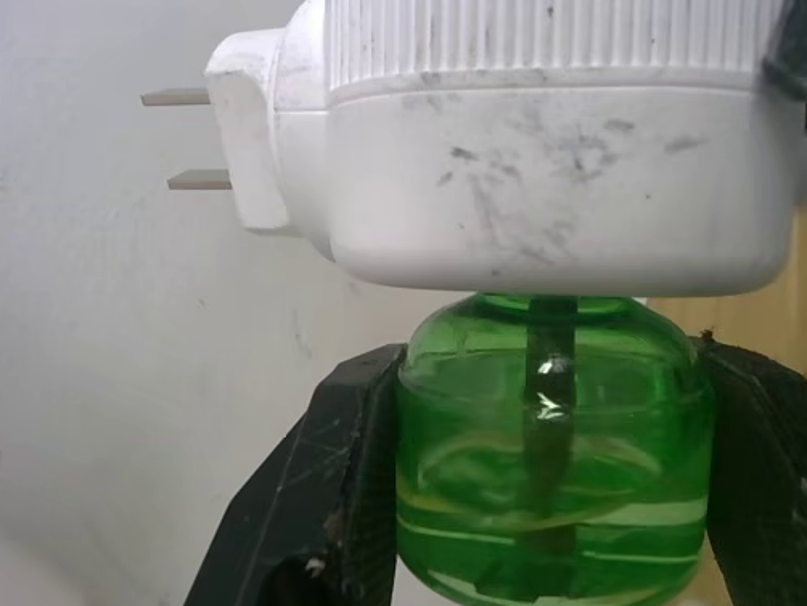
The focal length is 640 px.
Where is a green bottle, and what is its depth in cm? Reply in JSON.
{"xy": [558, 413], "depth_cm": 7.2}
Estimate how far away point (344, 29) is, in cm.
6.3
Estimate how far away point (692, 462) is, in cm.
7.7
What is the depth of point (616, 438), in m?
0.073
